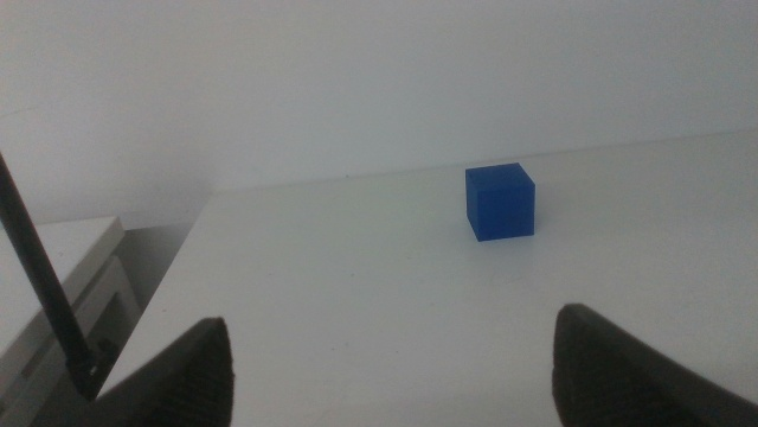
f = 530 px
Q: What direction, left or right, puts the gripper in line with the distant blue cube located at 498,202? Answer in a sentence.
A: From the hand's current position, the distant blue cube located at 498,202 is to the right.
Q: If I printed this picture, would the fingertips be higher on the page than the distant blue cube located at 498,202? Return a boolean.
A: False.
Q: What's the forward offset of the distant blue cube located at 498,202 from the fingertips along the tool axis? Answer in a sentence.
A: The forward offset of the distant blue cube located at 498,202 from the gripper's fingertips along the tool axis is 33.6 cm.
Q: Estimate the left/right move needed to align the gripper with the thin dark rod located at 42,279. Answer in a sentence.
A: Centering the tool tip on the thin dark rod located at 42,279 calls for a sideways translation of 28.5 cm left.
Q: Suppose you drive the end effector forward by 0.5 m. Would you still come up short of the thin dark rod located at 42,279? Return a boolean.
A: false
